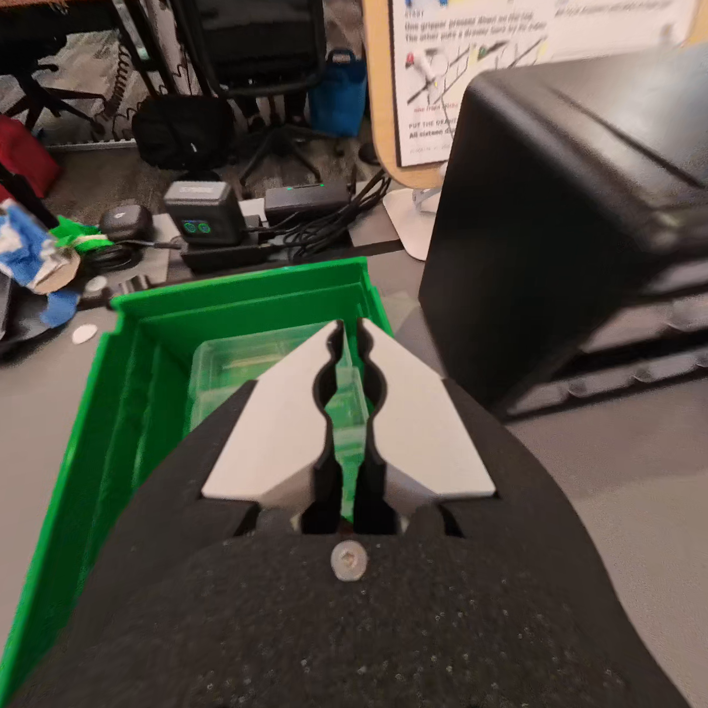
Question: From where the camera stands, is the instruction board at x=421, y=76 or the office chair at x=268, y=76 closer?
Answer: The instruction board.

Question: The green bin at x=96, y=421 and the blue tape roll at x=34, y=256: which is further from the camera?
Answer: The blue tape roll.

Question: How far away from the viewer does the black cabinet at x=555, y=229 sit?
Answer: 0.139 m.

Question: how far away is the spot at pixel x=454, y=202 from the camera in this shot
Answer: 0.222 m.

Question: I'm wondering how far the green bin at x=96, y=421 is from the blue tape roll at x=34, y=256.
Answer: 0.313 m.

